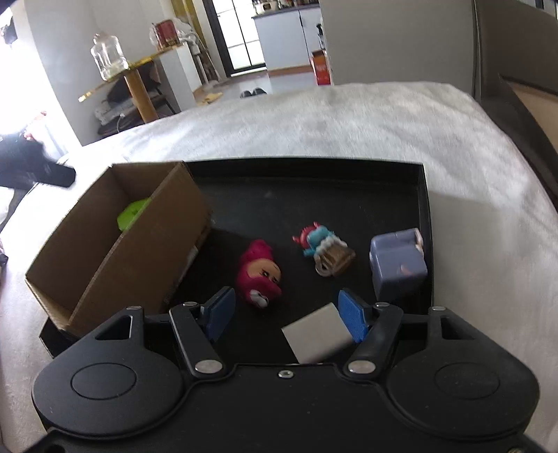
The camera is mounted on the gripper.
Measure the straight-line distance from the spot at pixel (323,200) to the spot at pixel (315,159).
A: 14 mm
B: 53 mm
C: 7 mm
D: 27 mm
B: 53 mm

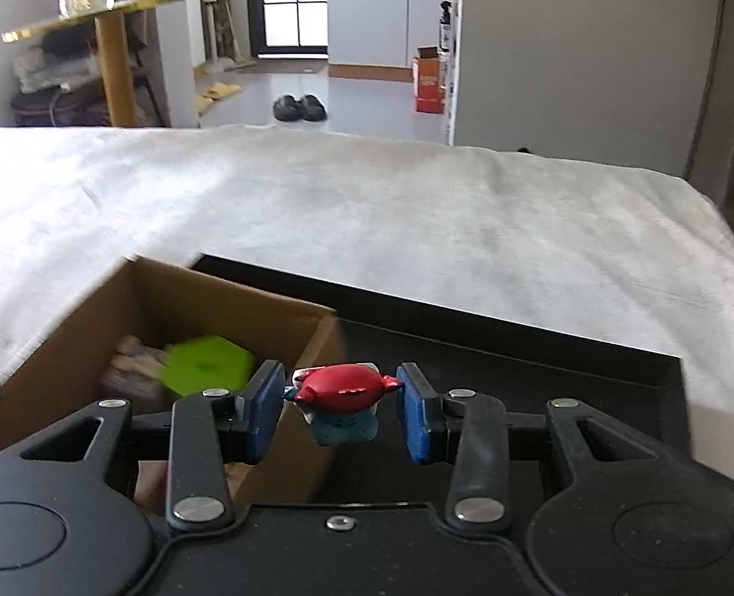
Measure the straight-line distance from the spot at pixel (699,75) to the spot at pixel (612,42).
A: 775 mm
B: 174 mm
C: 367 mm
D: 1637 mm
C: 367 mm

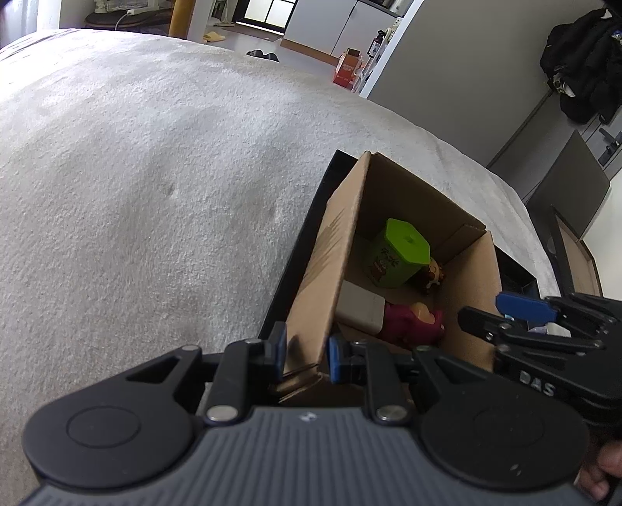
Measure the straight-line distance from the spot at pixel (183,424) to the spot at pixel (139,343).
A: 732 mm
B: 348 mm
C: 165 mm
C: 165 mm

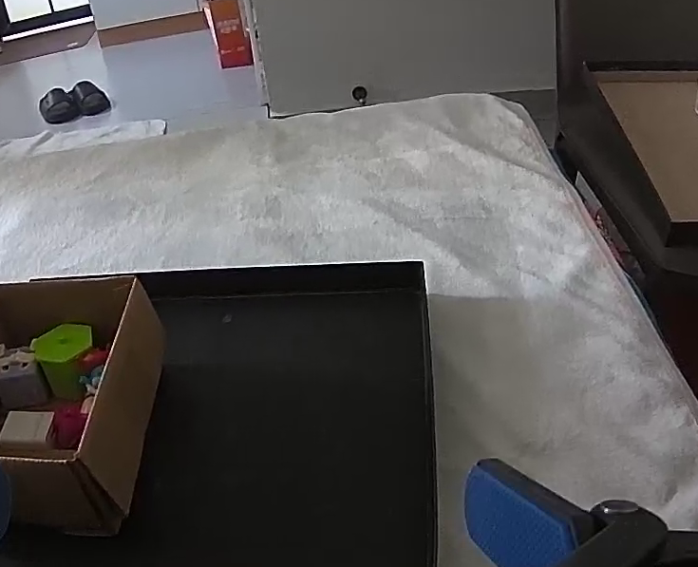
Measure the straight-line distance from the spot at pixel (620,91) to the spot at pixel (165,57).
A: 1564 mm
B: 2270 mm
B: 2270 mm

